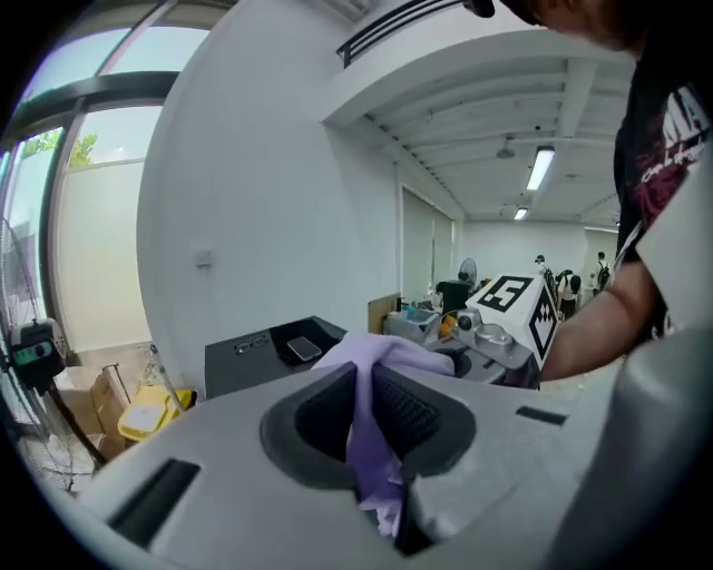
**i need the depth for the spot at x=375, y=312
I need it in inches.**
About 72 in.

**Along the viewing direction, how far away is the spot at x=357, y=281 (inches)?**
About 62 in.

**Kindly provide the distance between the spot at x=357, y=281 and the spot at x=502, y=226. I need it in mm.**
About 5415 mm.

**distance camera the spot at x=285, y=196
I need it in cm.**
About 100 cm.

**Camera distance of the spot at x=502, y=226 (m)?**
About 4.13 m.

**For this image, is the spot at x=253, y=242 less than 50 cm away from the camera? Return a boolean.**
False

